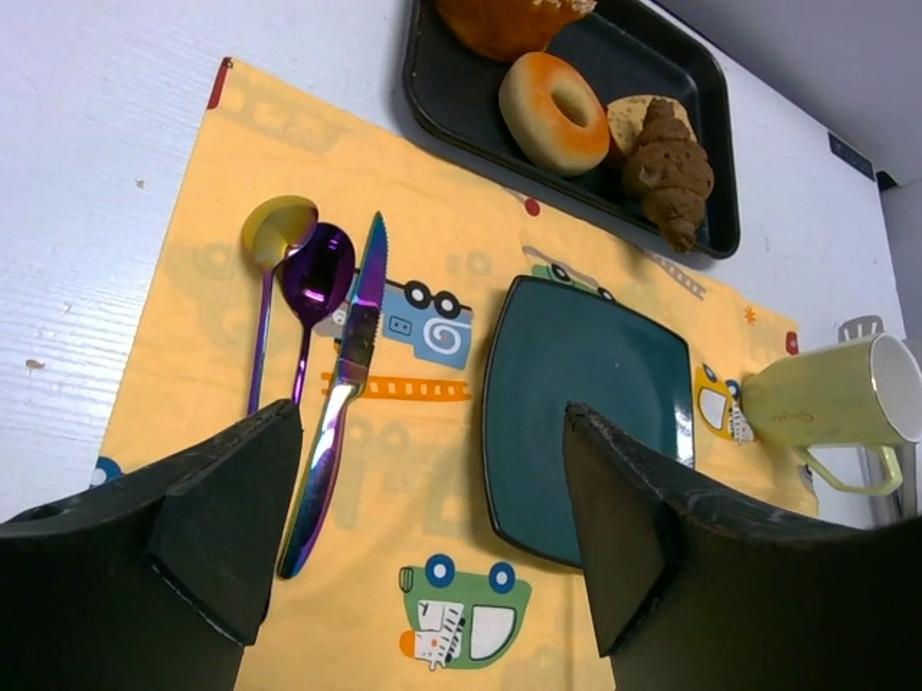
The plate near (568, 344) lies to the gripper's right.
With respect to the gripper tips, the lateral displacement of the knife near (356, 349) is 5 cm left.
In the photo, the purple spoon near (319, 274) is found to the left of the gripper.
